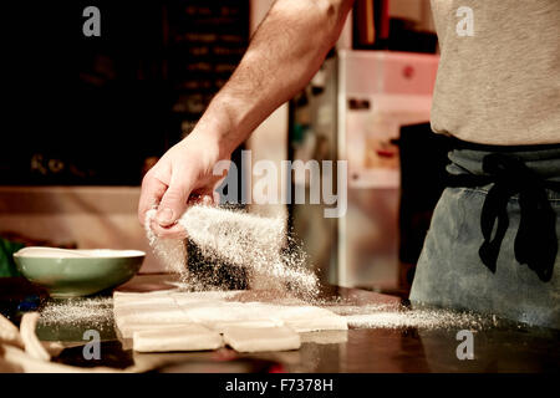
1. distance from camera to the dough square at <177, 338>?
89.3 centimetres.
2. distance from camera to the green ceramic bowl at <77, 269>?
117.1 centimetres.
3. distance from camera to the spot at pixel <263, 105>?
134.7 centimetres.
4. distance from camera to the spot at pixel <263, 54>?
135.9 centimetres.
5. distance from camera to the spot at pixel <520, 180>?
112.3 centimetres.
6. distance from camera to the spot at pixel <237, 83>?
134.2 centimetres.
